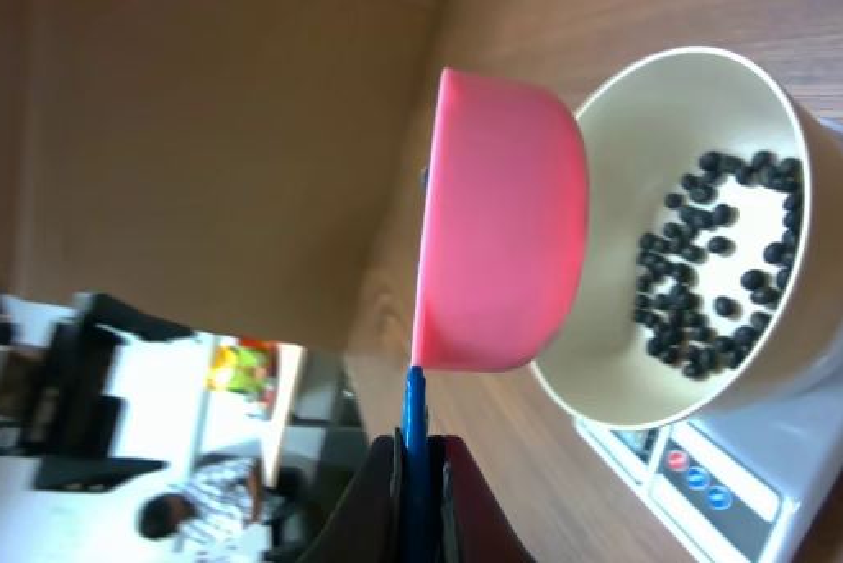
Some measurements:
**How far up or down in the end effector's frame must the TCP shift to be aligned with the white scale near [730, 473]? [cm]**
Move 12.5 cm down.

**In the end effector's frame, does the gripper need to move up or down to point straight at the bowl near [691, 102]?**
Shift up.

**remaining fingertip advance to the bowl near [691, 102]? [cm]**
Close to 19.7 cm.

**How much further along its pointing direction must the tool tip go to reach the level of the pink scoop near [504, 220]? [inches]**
0.9 in in the pointing direction.

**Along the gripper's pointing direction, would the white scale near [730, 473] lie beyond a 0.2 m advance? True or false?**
False

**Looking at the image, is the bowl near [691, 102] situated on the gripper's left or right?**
Right, that's it.

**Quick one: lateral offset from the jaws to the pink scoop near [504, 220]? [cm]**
1.6 cm to the right or so.

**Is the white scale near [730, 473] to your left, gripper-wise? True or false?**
False

